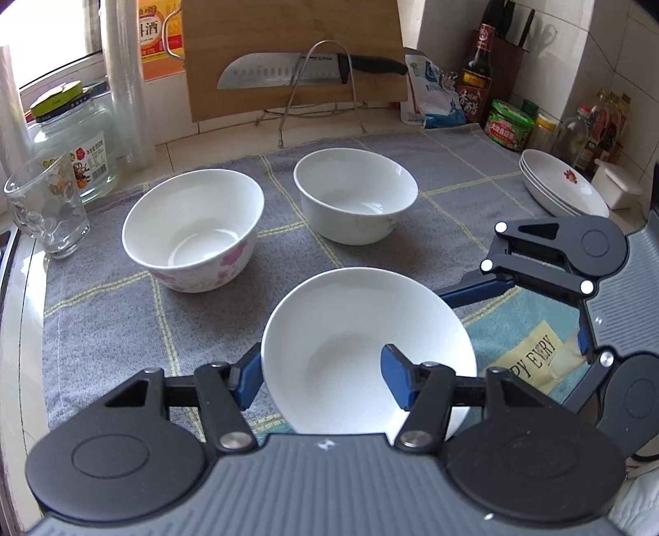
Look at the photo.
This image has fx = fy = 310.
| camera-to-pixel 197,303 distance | 21cm |
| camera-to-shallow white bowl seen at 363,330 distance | 18cm |
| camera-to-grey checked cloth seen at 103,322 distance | 19cm |
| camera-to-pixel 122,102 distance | 27cm |
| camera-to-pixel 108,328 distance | 19cm |
